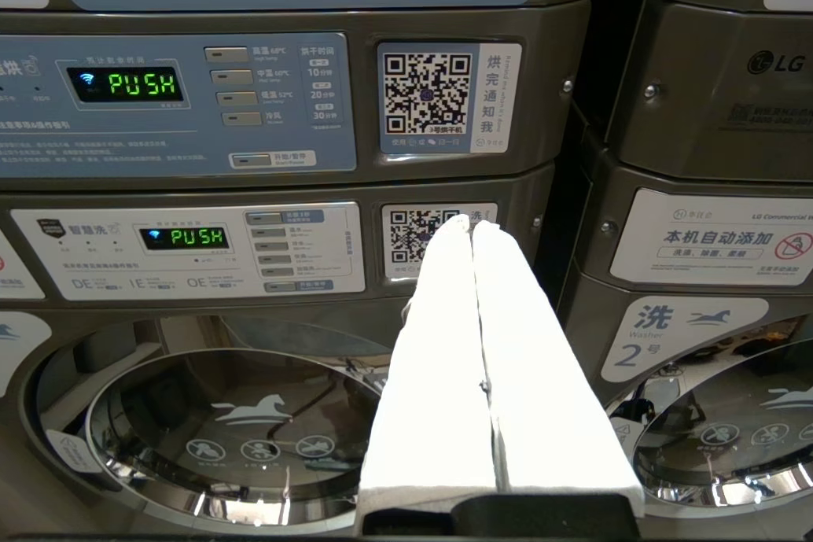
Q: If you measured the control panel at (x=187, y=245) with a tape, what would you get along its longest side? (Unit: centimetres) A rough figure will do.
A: 28 centimetres
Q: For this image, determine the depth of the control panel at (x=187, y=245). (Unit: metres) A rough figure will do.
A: 0.44 metres
